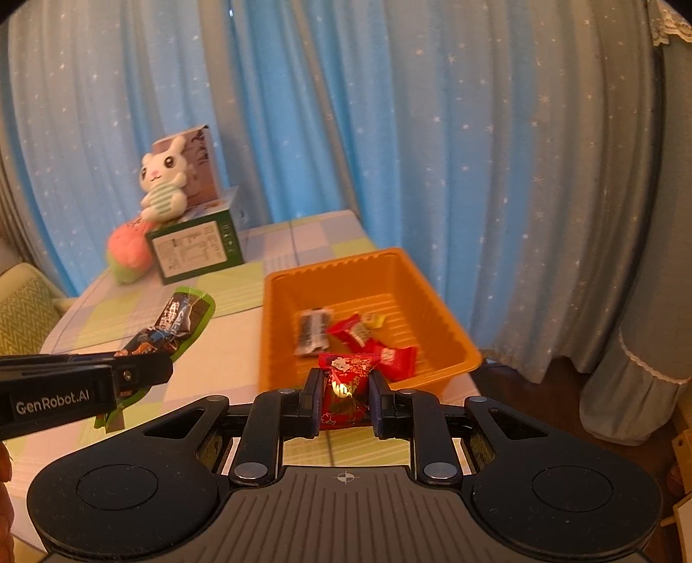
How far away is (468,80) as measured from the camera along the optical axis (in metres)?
0.674

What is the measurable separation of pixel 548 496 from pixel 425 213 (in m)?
0.920

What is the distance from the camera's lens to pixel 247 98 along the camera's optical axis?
2.359ft

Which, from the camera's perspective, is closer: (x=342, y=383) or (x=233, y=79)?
(x=342, y=383)

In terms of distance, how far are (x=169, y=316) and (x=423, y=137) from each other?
79.2cm

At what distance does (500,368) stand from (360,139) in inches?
41.86

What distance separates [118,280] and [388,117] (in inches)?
32.49

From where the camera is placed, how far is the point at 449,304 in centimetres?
109.6

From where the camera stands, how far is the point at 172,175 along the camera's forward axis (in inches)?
22.82

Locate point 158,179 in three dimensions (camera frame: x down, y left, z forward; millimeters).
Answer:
(-256, 395, 573)

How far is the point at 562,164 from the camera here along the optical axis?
73.2 cm

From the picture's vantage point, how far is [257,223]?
0.881m

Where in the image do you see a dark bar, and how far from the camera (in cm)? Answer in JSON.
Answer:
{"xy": [314, 331], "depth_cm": 42.0}

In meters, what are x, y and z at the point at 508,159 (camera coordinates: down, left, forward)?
(-0.401, -0.467, 0.781)

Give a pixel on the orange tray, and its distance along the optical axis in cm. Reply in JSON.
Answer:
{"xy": [459, 342], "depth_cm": 30.9}

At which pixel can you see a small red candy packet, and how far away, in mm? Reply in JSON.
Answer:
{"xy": [346, 386], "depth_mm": 134}

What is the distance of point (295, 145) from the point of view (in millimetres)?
864

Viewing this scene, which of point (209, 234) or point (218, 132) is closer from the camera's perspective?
point (209, 234)

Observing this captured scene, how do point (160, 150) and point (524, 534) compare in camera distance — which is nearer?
point (524, 534)

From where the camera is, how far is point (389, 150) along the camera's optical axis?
835 millimetres
